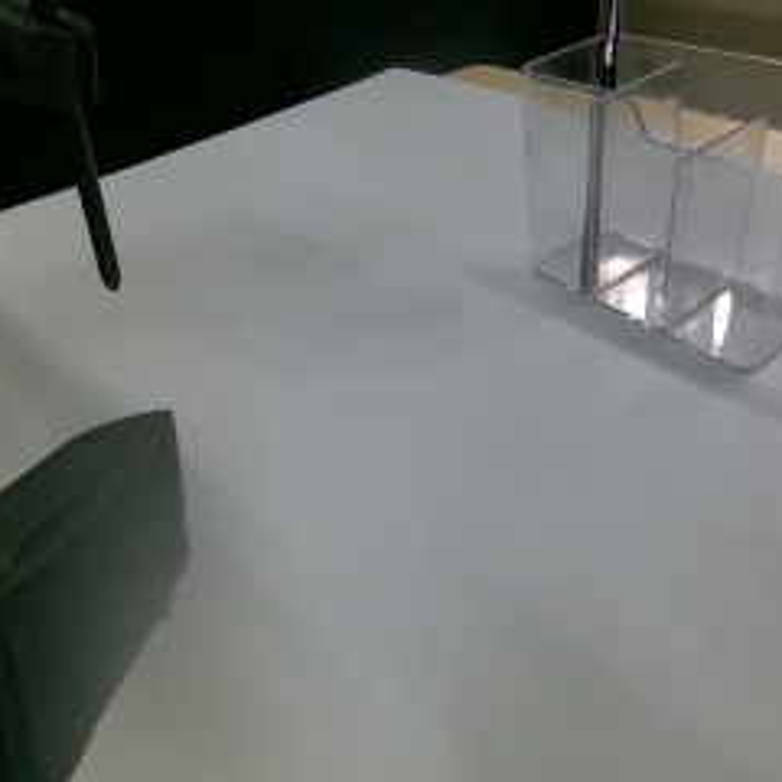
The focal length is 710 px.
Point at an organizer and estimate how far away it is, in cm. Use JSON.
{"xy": [695, 197], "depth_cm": 25.9}
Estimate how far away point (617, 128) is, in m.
0.272
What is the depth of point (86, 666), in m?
0.066
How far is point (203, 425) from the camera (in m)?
0.300
